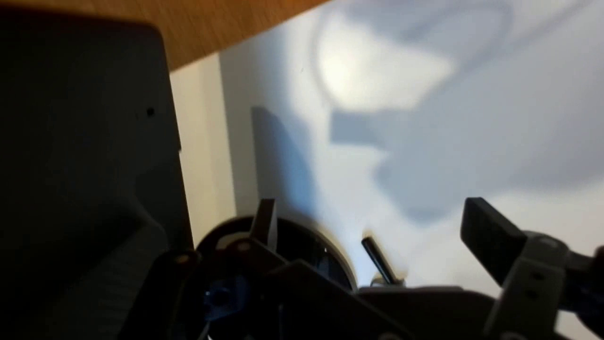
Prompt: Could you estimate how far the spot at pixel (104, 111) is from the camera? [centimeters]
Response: It's about 17.5 cm away.

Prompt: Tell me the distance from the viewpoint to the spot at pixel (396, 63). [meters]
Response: The spot at pixel (396, 63) sits about 0.295 m away.

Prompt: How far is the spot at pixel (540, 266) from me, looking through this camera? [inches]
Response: Its depth is about 3.8 in.

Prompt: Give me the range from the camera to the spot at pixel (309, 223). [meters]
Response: Depth: 0.359 m.

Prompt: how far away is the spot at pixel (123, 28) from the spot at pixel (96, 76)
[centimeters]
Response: Approximately 3.3 cm.

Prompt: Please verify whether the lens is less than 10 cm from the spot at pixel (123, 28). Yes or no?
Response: no

